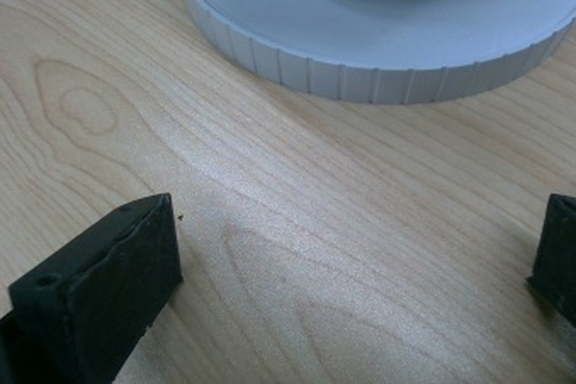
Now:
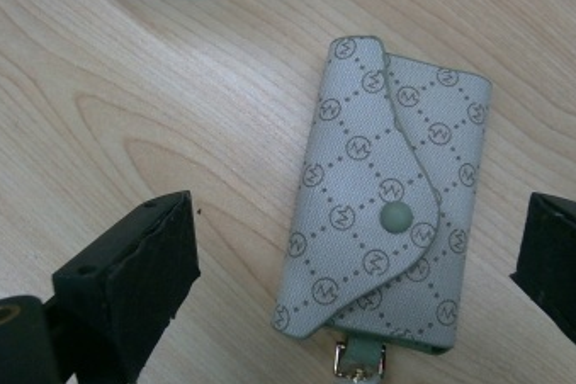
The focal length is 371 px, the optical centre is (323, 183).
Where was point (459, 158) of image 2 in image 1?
out of view
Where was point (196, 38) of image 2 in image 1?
[396, 155]
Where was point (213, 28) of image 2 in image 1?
[418, 142]
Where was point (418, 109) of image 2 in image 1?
out of view
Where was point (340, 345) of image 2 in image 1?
out of view
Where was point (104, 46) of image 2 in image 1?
[269, 162]
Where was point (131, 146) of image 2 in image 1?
[309, 316]
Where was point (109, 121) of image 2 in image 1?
[274, 272]
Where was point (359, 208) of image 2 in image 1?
out of view
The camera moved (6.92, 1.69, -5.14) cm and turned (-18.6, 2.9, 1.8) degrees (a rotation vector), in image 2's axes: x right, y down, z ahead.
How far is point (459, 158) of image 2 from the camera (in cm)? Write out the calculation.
Same point in image 1: out of view, so can't triangulate
Estimated depth: about 13.2 cm
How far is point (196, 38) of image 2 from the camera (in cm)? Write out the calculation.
Same point in image 1: (396, 155)
Lens distortion: small
Corrected for the turn = (396, 155) rotated by (18.6, -2.9, -1.8) degrees = (379, 25)
Parallax in x = 379 - 196 = 183 px
Pixels from centre = 379 - 323 = 56 px
Depth = (focal length * move right - pixels from centre * move ahead) / parallax = (371 * 6.92 - 56 * (-5.14)) / 183 = (2567.32 - (-287.84)) / 183 = 2855.16 / 183 = 15.6 cm
